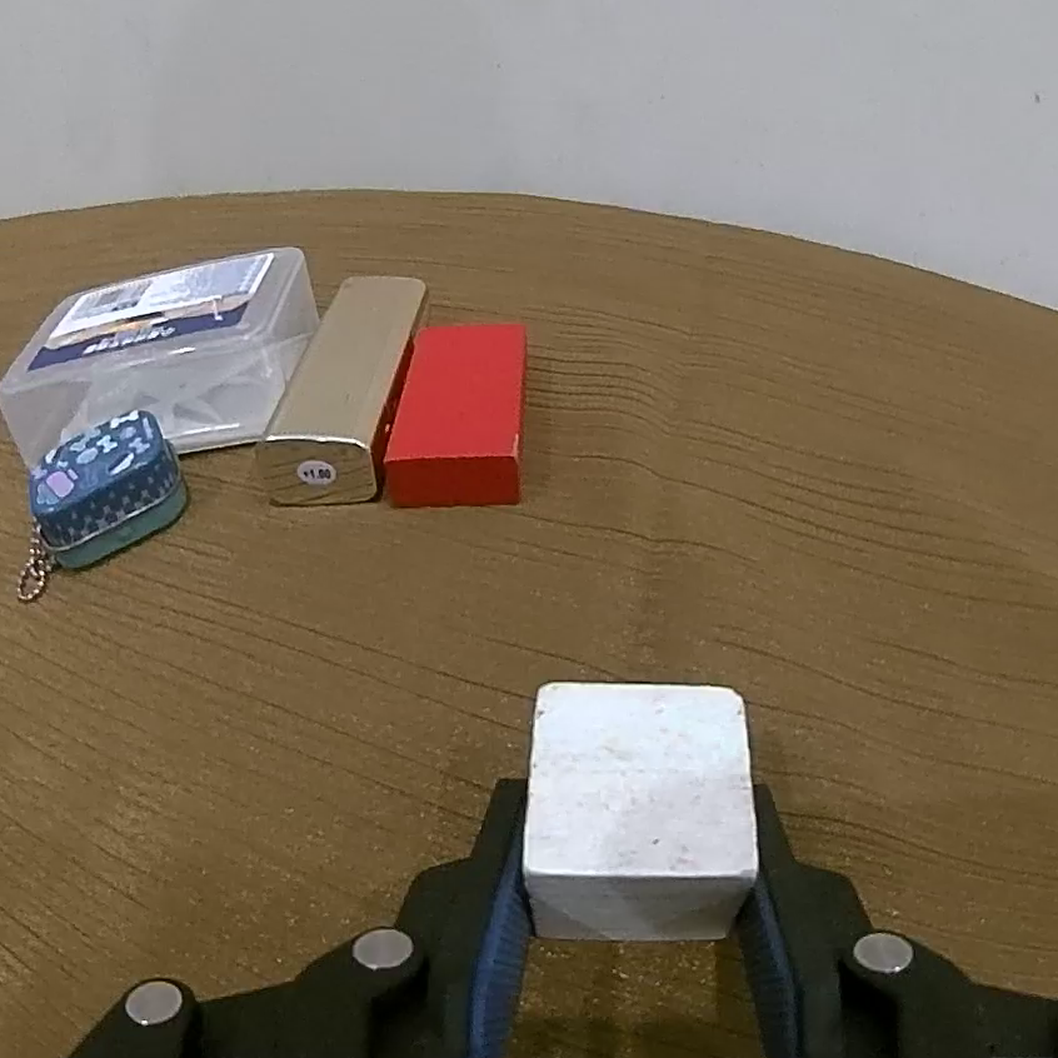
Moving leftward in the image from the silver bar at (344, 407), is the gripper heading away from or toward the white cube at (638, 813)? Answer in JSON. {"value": "away from"}
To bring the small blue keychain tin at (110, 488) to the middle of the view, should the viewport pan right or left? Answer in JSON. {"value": "left"}
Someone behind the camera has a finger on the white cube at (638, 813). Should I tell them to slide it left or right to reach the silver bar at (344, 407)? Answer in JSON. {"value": "left"}
